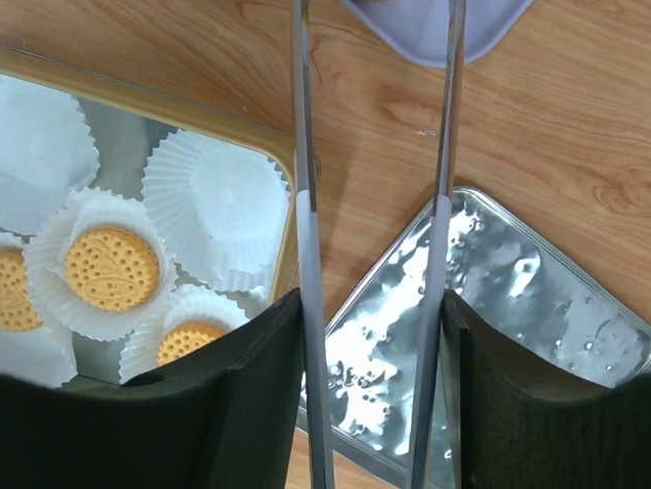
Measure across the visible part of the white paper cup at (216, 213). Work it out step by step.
Physical size ≈ 6.9 cm
Edge pixels: (144, 196), (283, 229)
Size in the image = √((283 − 144)² + (229 − 196)²) = 143 px
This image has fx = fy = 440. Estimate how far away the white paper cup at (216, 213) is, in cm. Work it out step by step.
Depth = focal length × physical size / size in the image = 440 × 6.9 / 143 = 21.2 cm
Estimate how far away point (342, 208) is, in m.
0.247
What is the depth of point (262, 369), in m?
0.091
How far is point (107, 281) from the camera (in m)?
0.242
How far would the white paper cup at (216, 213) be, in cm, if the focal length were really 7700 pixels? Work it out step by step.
Depth = focal length × physical size / size in the image = 7700 × 6.9 / 143 = 371.5 cm
